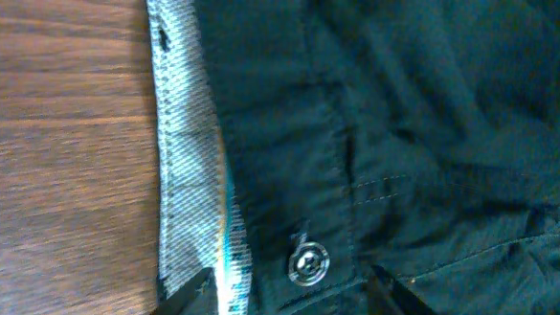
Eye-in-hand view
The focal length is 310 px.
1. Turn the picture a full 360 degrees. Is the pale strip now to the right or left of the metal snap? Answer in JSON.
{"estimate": "left"}
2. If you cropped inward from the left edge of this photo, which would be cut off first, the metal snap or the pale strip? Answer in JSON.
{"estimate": "the pale strip"}
